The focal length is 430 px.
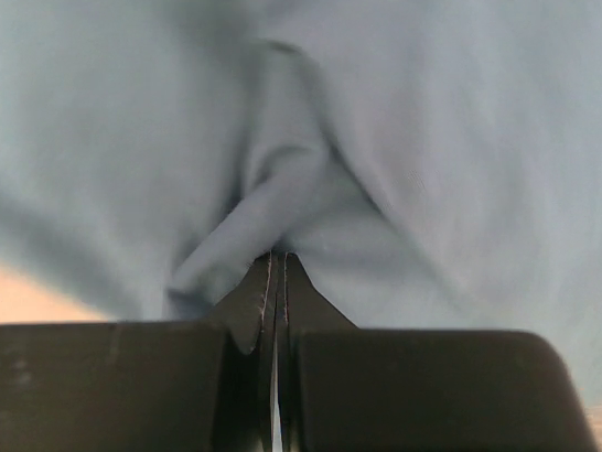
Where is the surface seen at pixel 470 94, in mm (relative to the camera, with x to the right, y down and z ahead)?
(54, -42, 139)

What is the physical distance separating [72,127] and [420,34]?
11.4cm

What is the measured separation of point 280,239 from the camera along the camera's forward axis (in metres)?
0.146

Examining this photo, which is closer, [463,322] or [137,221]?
[137,221]

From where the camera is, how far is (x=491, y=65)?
0.137 metres

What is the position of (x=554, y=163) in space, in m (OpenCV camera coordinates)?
(0.086, -0.021, 0.148)

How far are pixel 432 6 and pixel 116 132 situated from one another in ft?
0.349

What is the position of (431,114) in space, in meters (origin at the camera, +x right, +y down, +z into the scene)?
(0.042, -0.036, 0.139)

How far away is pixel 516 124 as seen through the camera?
143 millimetres

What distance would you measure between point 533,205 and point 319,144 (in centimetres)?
7.8

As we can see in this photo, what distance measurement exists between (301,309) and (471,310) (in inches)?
3.64

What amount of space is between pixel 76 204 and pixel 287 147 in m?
0.073

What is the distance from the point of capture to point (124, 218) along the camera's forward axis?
0.469ft

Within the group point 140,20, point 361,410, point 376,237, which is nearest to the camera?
point 361,410

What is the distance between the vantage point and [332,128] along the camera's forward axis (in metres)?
0.138

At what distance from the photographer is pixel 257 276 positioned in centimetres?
11.9

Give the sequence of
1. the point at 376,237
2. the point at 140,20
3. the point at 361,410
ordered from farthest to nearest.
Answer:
the point at 376,237 > the point at 140,20 > the point at 361,410

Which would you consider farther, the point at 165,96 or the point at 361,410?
the point at 165,96

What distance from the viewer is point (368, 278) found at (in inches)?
6.06

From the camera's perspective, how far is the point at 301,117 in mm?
137

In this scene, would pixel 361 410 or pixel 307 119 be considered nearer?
pixel 361 410

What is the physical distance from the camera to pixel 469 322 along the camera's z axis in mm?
164

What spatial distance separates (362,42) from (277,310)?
0.282ft
